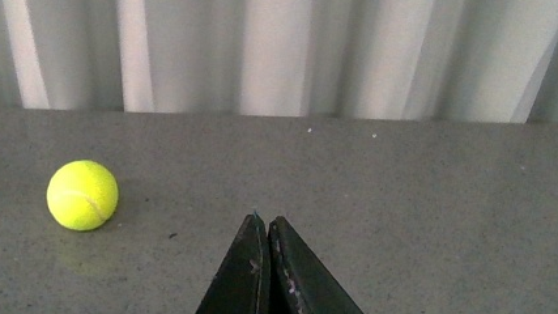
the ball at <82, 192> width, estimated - 0.066m
